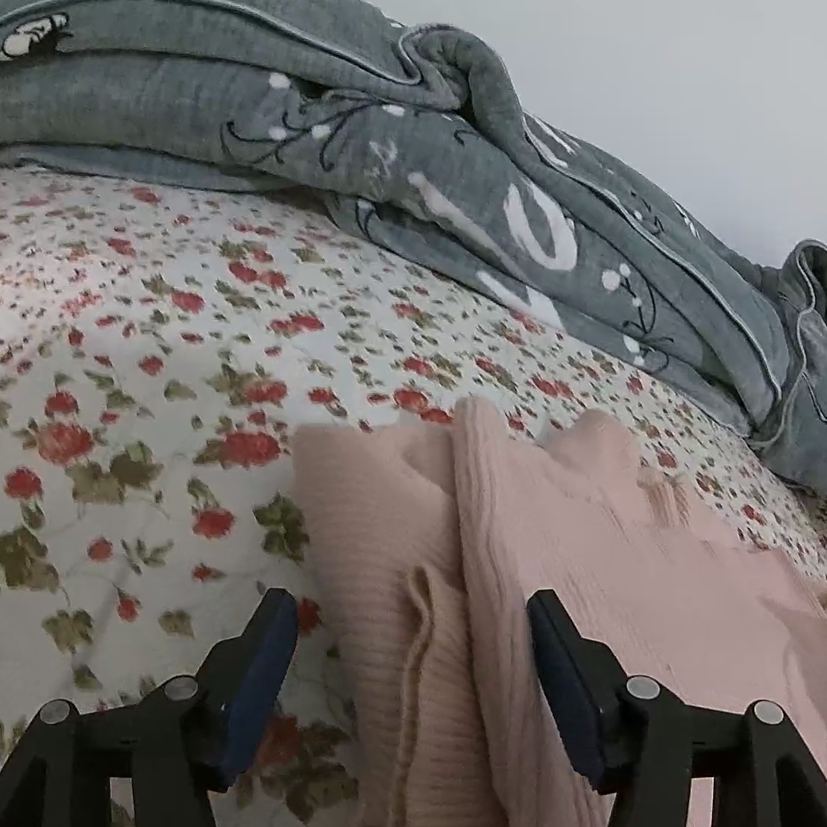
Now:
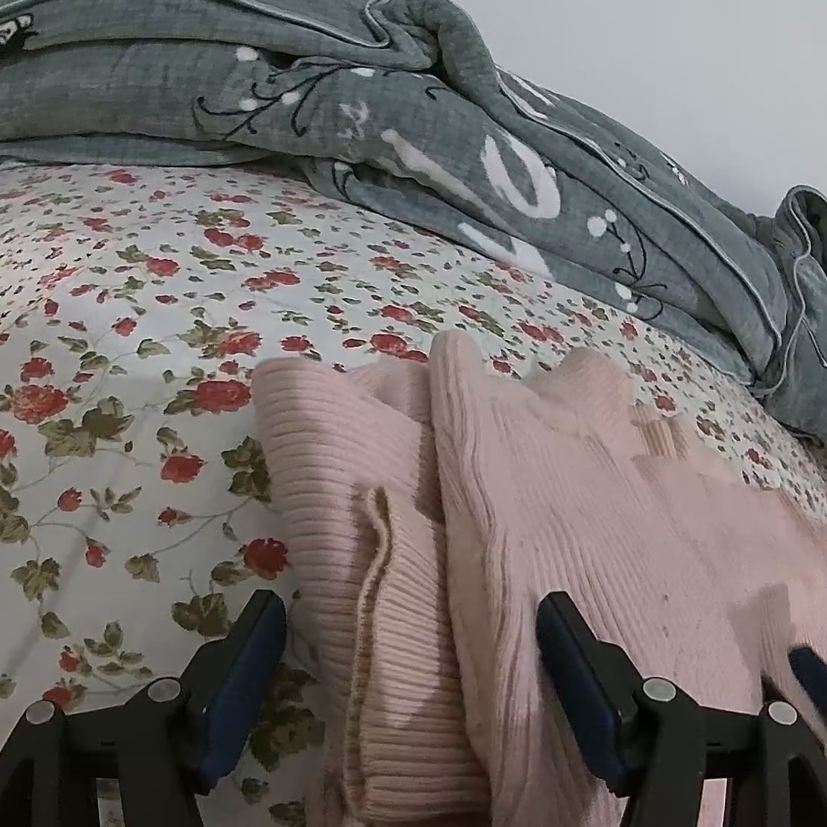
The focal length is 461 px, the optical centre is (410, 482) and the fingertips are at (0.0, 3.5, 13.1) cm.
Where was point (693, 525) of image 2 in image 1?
[695, 590]
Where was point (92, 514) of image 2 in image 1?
[124, 566]
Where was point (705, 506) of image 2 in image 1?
[702, 571]
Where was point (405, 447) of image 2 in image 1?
[432, 514]
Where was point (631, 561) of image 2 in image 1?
[640, 630]
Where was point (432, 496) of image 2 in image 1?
[456, 563]
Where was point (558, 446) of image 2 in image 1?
[571, 512]
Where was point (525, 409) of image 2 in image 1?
[541, 473]
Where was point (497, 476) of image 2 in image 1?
[517, 543]
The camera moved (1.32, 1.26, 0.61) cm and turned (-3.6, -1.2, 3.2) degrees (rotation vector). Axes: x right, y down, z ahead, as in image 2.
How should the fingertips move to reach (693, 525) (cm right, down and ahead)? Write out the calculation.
In image 1: (695, 590)
Lens distortion: too large to triangulate
Depth ≈ 19.6 cm
Right of the camera ≈ 13.9 cm
Down from the camera ≈ 2.1 cm
From the fingertips = (right, down, depth) - fingertips = (13.9, 2.1, 19.6) - (0.0, 3.5, 13.1) = (13.9, -1.4, 6.5) cm
Is that point where the fingertips would close? no
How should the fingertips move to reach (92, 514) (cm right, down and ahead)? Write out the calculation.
In image 1: (124, 566)
Lens distortion: too large to triangulate
Depth ≈ 11.1 cm
Right of the camera ≈ -9.3 cm
Down from the camera ≈ 1.0 cm
From the fingertips = (right, down, depth) - fingertips = (-9.3, 1.0, 11.1) - (0.0, 3.5, 13.1) = (-9.3, -2.5, -2.0) cm
Is that point where the fingertips would close? no
